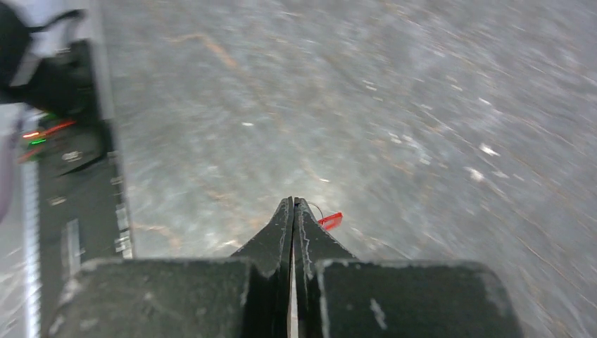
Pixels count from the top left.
The depth of the surface at x=357, y=40 is 31.9 cm.
The depth of the surface at x=520, y=24 is 28.0 cm.
The depth of the surface at x=367, y=24 is 32.2 cm.
